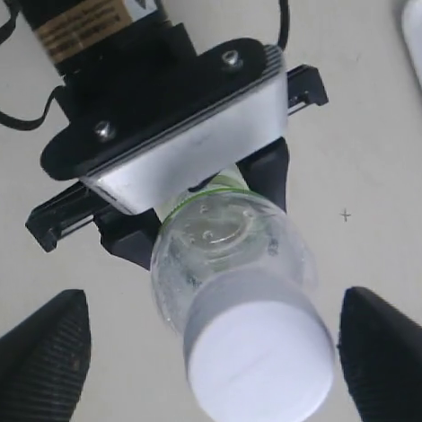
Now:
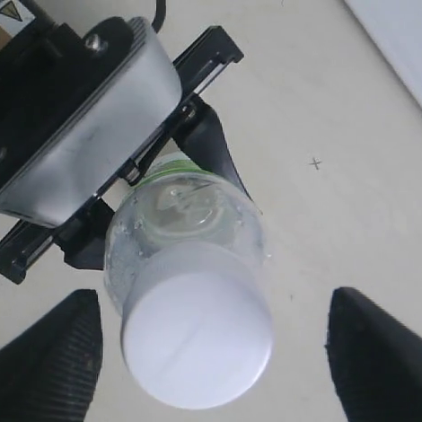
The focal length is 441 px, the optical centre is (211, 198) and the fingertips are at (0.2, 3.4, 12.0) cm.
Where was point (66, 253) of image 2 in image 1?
[104, 236]
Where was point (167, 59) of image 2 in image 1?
[287, 93]
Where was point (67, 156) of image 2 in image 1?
[171, 153]
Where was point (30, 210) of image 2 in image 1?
[119, 193]
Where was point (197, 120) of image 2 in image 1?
[271, 149]
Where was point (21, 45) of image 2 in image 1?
[137, 32]
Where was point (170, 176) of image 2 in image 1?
[235, 194]
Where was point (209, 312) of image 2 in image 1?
[277, 340]
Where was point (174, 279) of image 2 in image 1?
[247, 305]
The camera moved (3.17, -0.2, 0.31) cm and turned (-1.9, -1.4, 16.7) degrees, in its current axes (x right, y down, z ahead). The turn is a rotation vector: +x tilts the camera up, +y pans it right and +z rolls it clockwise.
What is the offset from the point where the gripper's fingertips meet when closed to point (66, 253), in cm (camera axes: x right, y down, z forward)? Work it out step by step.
Match in image 1: (104, 236)
Lens distortion: small
Without the rotation = (104, 236) rotated by (1.9, 1.4, -16.7) degrees = (129, 249)
Parallax in x = 129 - 66 = 63 px
Pixels from centre = 129 - 211 = -82 px
Depth = (focal length × move right - pixels from centre × move ahead) / parallax = (441 × 3.17 - (-82) × 0.31) / 63 = (1397.97 - (-25.42)) / 63 = 1423.39 / 63 = 22.6 cm
Right of the camera = (x - centre x) × depth / focal length = (66 - 211) × 22.6 / 441 = -7.4 cm
Down from the camera = (y - centre y) × depth / focal length = (253 - 198) × 22.6 / 441 = 2.8 cm
From the fingertips = (right, down, depth) - fingertips = (-7.4, 2.8, 22.6) - (0.2, 3.4, 12.0) = (-7.6, -0.6, 10.6) cm
Between the fingers? no
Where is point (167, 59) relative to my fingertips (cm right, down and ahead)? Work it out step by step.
Match in image 1: (287, 93)
Lens distortion: small
Without the rotation = (287, 93) rotated by (1.9, 1.4, -16.7) degrees = (263, 58)
Parallax in x = 263 - 167 = 96 px
Pixels from centre = 263 - 211 = 52 px
Depth = (focal length × move right - pixels from centre × move ahead) / parallax = (441 × 3.17 - 52 × 0.31) / 96 = (1397.97 - 16.12) / 96 = 1381.85 / 96 = 14.4 cm
Right of the camera = (x - centre x) × depth / focal length = (167 - 211) × 14.4 / 441 = -1.4 cm
Down from the camera = (y - centre y) × depth / focal length = (59 - 198) × 14.4 / 441 = -4.5 cm
From the fingertips = (right, down, depth) - fingertips = (-1.4, -4.5, 14.4) - (0.2, 3.4, 12.0) = (-1.6, -7.9, 2.4) cm
Between the fingers? no
